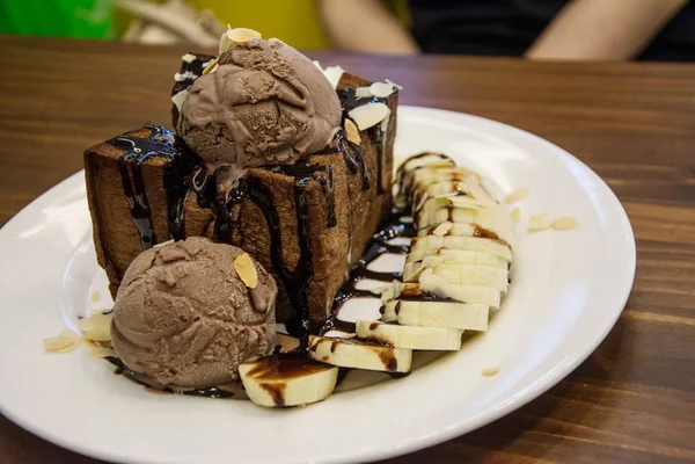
Taking depth into account, what's the distance between the sliced almond at 368,115 and the banana slice row at 423,295?
Options: 3.1 inches | 4.9 inches | 1.9 inches
3.1 inches
Let me know the depth of the chocolate ice cream scoop at 260,108.
Options: 5.7 inches | 9.0 inches | 14.2 inches
14.2 inches
Would you say the banana slice row at 423,295 sits under 24 inches away from the camera?
Options: Yes | No
Yes
Using depth, how far is the banana slice at 437,314 from the chocolate ice cream scoop at 260,108?
Options: 3.6 inches | 1.9 inches
3.6 inches
How far back from the lens is point 658,386?
Options: 6.6 inches | 3.3 inches | 13.0 inches | 1.7 inches
13.0 inches
